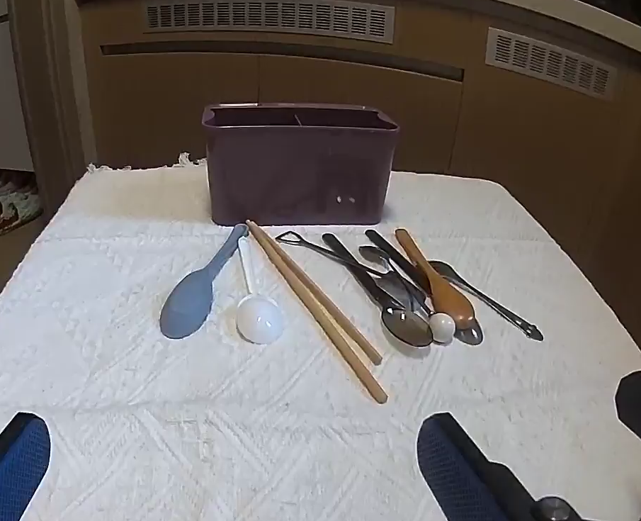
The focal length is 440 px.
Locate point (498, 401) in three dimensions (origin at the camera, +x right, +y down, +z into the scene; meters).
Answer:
(0.128, 0.094, 0.277)

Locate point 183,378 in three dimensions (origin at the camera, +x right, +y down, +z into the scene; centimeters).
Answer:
(-8.8, 7.7, 26.5)

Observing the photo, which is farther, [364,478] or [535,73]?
[535,73]

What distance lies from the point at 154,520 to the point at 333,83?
87.7 cm

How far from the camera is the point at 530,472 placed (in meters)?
0.230

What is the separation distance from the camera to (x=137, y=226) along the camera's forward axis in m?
0.416

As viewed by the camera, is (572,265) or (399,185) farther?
(399,185)

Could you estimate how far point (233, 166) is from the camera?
0.397 m

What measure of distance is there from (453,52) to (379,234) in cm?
57.3

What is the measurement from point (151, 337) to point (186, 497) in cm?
13.1

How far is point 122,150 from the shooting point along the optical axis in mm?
1102

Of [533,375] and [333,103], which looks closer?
[533,375]

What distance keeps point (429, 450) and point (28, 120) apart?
4.137ft

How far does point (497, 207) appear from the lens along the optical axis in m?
0.539

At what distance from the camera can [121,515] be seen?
0.180 metres

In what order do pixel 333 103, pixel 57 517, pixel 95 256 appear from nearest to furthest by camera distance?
1. pixel 57 517
2. pixel 95 256
3. pixel 333 103

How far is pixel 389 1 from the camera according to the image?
0.762 metres

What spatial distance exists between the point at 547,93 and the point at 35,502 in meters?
0.994

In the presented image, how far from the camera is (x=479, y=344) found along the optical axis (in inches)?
12.77

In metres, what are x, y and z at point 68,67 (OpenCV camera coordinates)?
(-0.624, -0.520, 0.916)

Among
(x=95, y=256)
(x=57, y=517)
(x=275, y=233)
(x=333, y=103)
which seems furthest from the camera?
(x=333, y=103)

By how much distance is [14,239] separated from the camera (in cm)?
125.3

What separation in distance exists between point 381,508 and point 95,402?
0.184m
